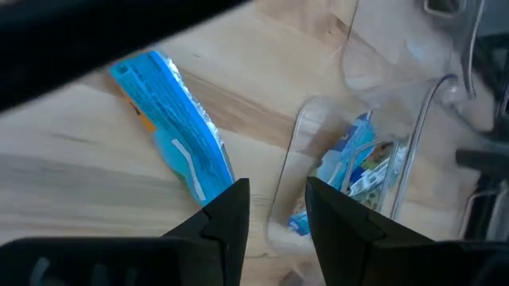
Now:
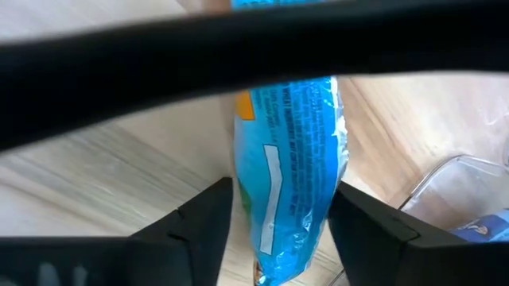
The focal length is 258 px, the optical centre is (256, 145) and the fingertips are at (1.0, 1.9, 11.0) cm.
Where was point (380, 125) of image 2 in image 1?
[246, 102]
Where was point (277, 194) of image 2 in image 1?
[191, 163]
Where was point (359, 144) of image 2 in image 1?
[239, 118]
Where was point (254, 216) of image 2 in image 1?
[188, 184]
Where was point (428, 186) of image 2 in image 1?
[302, 125]
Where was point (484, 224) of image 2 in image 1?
[347, 133]
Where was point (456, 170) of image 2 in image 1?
[316, 107]
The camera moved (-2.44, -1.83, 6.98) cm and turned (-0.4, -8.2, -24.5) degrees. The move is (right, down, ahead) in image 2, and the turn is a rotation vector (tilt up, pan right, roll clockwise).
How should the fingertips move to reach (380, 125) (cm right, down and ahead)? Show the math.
In image 1: (246, 102)
Lens distortion: small
Corrected for the turn = (246, 102) rotated by (0.4, 8.2, 24.5) degrees = (301, 107)
Parallax in x = 301 - 380 = -79 px
Pixels from centre = 301 - 256 = 45 px
Depth = (focal length * move right - pixels from centre * move ahead) / parallax = (258 * (-2.44) - 45 * 6.98) / (-79) = (-629.52 - 314.1) / (-79) = -943.62 / (-79) = 11.9 cm
Right of the camera = (x - centre x) * depth / focal length = (380 - 256) * 11.9 / 258 = 5.7 cm
Down from the camera = (y - centre y) * depth / focal length = (125 - 145) * 11.9 / 258 = -0.9 cm
From the fingertips = (right, down, depth) - fingertips = (5.7, -0.9, 11.9) - (1.0, 1.9, 11.0) = (4.7, -2.8, 0.9) cm
Between the fingers? no
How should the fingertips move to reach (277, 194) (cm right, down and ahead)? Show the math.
In image 1: (191, 163)
Lens distortion: small
Corrected for the turn = (191, 163) rotated by (0.4, 8.2, 24.5) degrees = (227, 141)
Parallax in y = 141 - 194 = -53 px
Pixels from centre = 141 - 145 = -4 px
Depth = (focal length * move down - pixels from centre * move ahead) / parallax = (258 * (-1.83) - (-4) * 6.98) / (-53) = (-472.14 - (-27.92)) / (-53) = -444.22 / (-53) = 8.4 cm
Right of the camera = (x - centre x) * depth / focal length = (277 - 256) * 8.4 / 258 = 0.7 cm
Down from the camera = (y - centre y) * depth / focal length = (194 - 145) * 8.4 / 258 = 1.6 cm
From the fingertips = (right, down, depth) - fingertips = (0.7, 1.6, 8.4) - (1.0, 1.9, 11.0) = (-0.3, -0.3, -2.6) cm
Between the fingers? maybe
